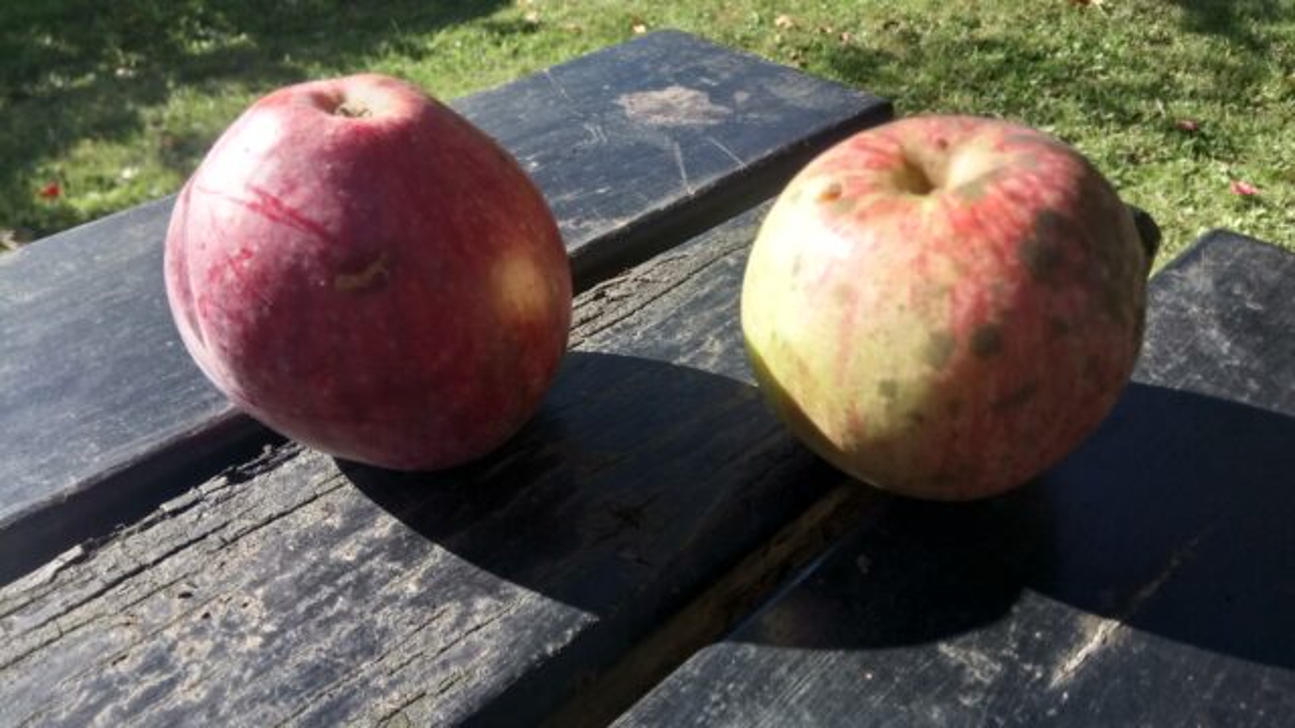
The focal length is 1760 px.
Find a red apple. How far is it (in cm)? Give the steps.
Position in the image: (369, 274)
Opposite edges: (207, 156), (539, 399)
Size in pixels = √((539 − 207)² + (399 − 156)²) = 411 px
Real size ≈ 8.0 cm
Depth = focal length × real size ÷ size in pixels = 1760 × 8.0 ÷ 411 = 34.3 cm
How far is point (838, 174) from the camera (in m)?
0.349
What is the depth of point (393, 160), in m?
0.338
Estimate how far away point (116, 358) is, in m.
0.439
